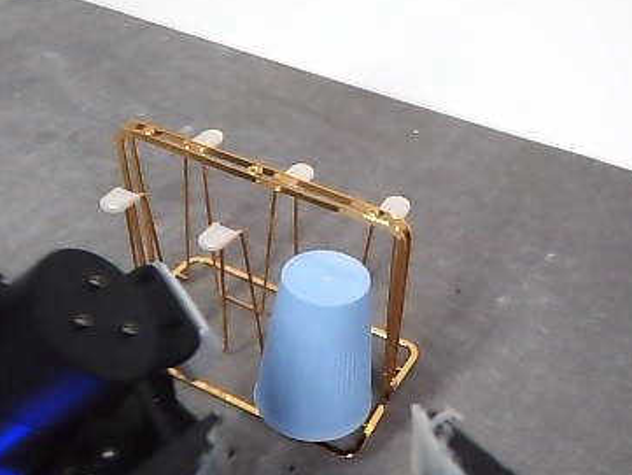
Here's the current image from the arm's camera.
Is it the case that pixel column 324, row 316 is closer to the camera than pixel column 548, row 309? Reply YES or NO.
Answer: YES
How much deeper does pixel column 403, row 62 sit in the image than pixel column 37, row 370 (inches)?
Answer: 25.2 in
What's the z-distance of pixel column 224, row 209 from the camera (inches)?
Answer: 30.3 in
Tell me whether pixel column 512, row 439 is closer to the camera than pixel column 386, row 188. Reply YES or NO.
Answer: YES
